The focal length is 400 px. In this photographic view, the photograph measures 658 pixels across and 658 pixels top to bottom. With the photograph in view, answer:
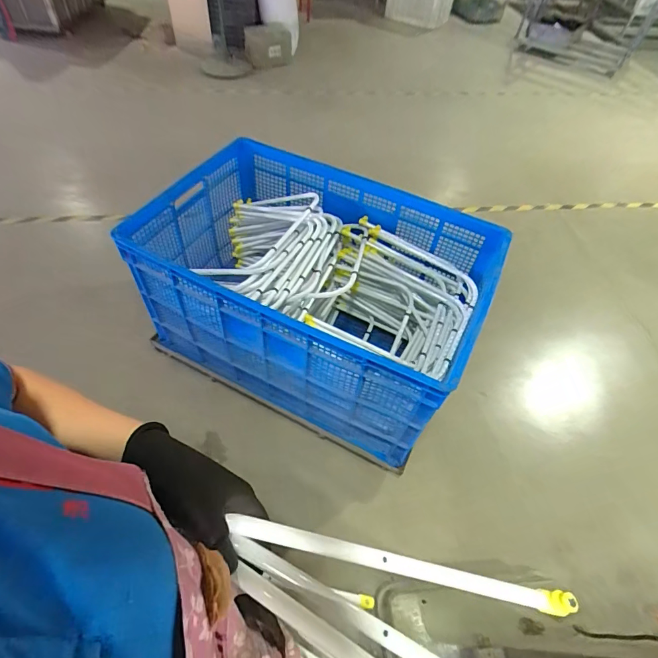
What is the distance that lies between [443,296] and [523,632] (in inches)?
39.55

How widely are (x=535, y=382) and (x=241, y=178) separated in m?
1.44

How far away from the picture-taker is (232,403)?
1.61 m

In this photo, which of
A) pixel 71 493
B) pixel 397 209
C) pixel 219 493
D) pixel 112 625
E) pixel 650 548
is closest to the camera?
pixel 112 625

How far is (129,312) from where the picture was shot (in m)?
1.92

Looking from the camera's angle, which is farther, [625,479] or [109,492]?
[625,479]

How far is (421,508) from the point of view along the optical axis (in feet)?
4.41

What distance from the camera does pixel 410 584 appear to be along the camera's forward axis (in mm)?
1176

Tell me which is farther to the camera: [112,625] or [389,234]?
[389,234]

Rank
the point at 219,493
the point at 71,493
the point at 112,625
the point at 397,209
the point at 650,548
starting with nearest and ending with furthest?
1. the point at 112,625
2. the point at 71,493
3. the point at 219,493
4. the point at 397,209
5. the point at 650,548

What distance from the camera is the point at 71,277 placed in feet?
6.55

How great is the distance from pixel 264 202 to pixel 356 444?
39.79 inches

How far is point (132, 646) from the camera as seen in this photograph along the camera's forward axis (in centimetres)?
17.4

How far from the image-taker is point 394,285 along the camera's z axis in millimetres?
1469

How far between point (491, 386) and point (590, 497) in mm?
596

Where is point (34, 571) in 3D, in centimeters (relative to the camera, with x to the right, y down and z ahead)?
(-12.5, 10.3, 16.8)

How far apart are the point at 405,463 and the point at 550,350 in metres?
0.91

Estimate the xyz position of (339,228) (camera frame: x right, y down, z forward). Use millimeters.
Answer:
(38, -364, 1460)

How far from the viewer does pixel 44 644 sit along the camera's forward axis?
15.8 centimetres

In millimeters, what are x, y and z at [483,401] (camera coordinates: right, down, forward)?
(595, 281, 1552)

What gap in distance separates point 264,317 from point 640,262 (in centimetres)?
212.5

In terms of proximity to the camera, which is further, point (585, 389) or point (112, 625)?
point (585, 389)

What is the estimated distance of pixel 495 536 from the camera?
4.497 ft
